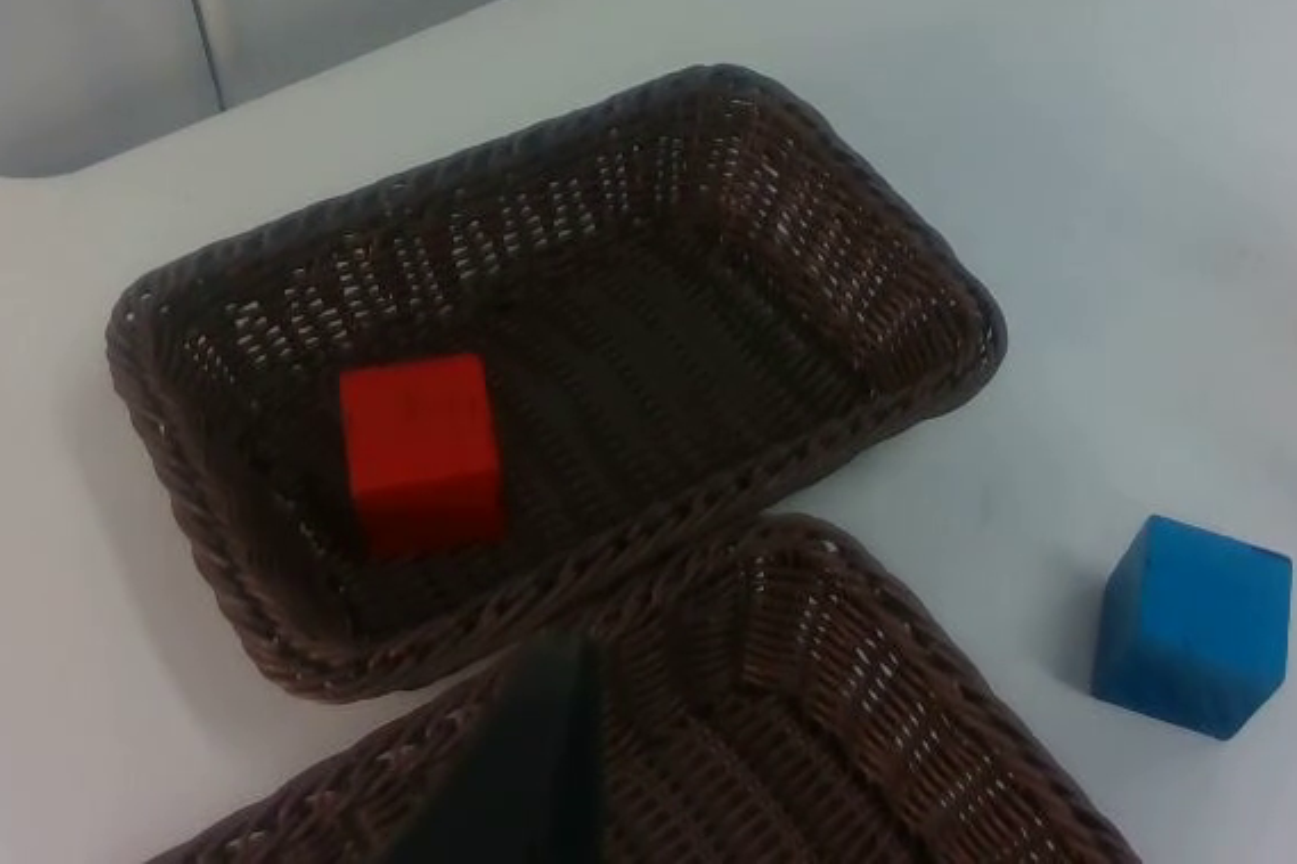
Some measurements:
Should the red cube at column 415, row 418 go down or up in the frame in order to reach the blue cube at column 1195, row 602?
Down.
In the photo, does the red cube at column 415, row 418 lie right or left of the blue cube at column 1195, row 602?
Left.
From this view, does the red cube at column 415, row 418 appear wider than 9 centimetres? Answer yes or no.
No.
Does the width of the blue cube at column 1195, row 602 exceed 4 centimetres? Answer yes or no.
Yes.
